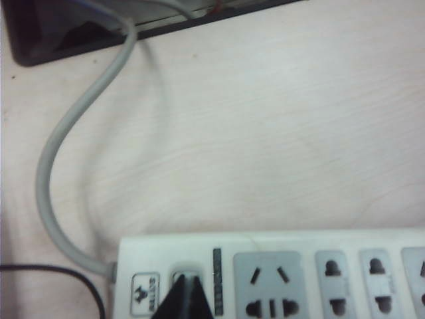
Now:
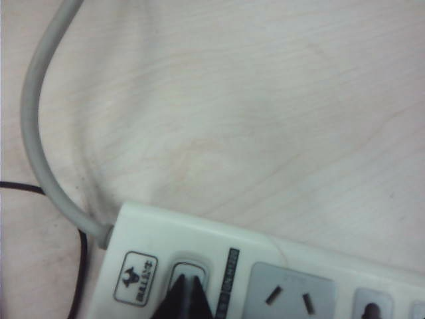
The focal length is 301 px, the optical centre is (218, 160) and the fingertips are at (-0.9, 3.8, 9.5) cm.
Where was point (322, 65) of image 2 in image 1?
[310, 155]
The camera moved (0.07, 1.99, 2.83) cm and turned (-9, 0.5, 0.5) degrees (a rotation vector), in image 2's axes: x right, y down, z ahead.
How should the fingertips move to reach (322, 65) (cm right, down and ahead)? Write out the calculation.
In image 1: (310, 155)
Lens distortion: small
Corrected for the turn = (310, 155) rotated by (9, -0.5, -0.5) degrees = (308, 106)
Disparity in y = 106 − 65 = 41 px
Pixels from centre = 106 − 160 = -54 px
Depth = (focal length × move down − pixels from centre × move ahead) / disparity = (301 × 1.99 − (-54) × 2.83) / 41 = (598.99 − (-152.82)) / 41 = 751.81 / 41 = 18.3 cm
Right of the camera = (x − centre x) × depth / focal length = (322 − 218) × 18.3 / 301 = 6.3 cm
Down from the camera = (y − centre y) × depth / focal length = (65 − 160) × 18.3 / 301 = -5.8 cm
Offset = (right, down, depth) − fingertips = (6.3, -5.8, 18.3) − (-0.9, 3.8, 9.5) = (7.2, -9.6, 8.8) cm
Between the fingers? no
